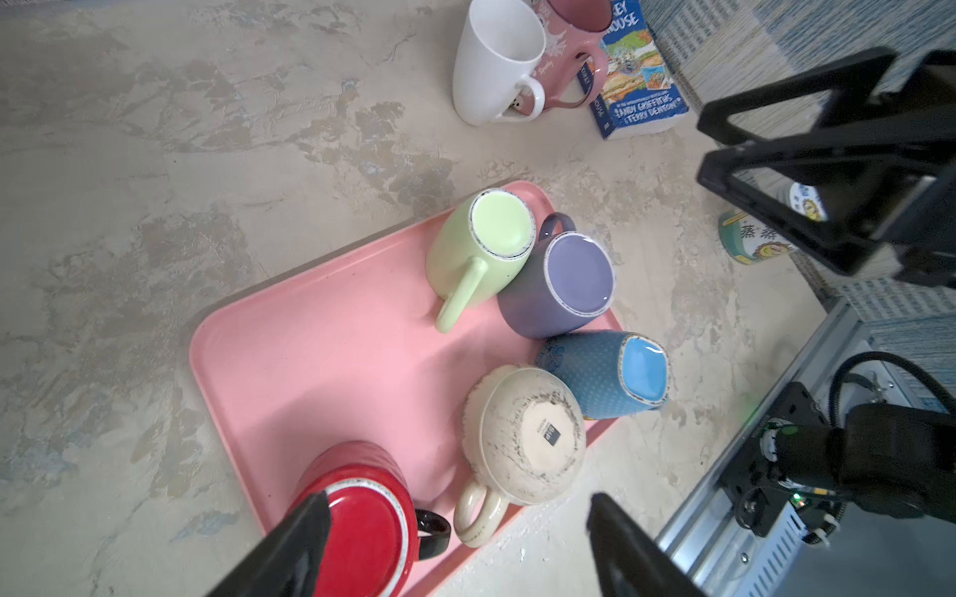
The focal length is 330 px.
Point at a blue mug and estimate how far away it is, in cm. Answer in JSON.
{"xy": [612, 365], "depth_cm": 26.0}
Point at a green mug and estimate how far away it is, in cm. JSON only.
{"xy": [479, 251], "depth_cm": 25.2}
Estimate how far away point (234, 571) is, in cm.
6.8
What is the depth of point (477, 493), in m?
0.28
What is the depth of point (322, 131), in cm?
35.3
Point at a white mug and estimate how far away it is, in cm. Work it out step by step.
Location: (502, 36)
Opposite edges: (455, 62), (537, 63)
Span in the image = sqrt((537 - 455)^2 + (63 - 62)^2) = 82 px
Real span: about 8.3 cm
Distance = focal length * real span / span in the image = 330 * 8.3 / 82 = 33.4 cm
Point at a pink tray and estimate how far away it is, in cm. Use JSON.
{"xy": [323, 361], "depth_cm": 29.5}
